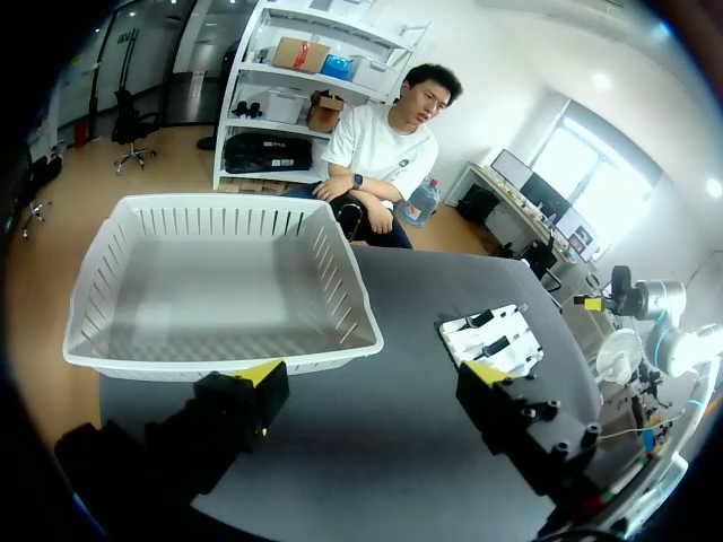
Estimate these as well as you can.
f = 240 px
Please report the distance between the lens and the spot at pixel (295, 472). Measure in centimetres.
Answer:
16.2
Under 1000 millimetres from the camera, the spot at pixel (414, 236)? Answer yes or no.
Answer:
no
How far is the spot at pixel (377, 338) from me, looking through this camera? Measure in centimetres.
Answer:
22.7
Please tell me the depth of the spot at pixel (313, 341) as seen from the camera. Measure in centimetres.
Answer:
27.7
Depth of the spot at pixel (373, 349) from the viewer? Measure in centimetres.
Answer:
21.8
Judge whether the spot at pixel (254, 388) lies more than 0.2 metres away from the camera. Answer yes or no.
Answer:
no
